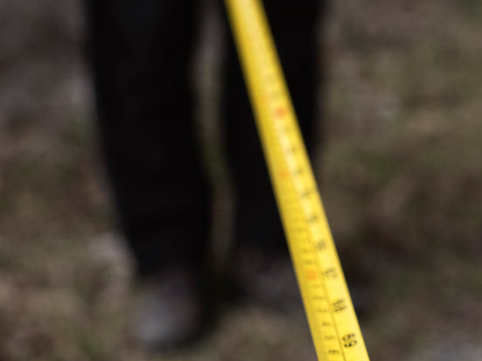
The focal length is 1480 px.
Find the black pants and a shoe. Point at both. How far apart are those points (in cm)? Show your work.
Black pants: pixel (165, 2), depth ≈ 258.1 cm
Shoe: pixel (170, 309), depth ≈ 269.1 cm
Offset across the image ≈ 55.0 cm
Depth offset = 269.1 - 258.1 = 11.0 cm
Straight-line distance = √(offset across the image² + depth offset²) = √(55.0² + 11.0²) = 56.1 cm
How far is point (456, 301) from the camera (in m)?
2.783
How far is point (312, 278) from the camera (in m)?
1.592
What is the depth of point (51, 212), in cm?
323.5
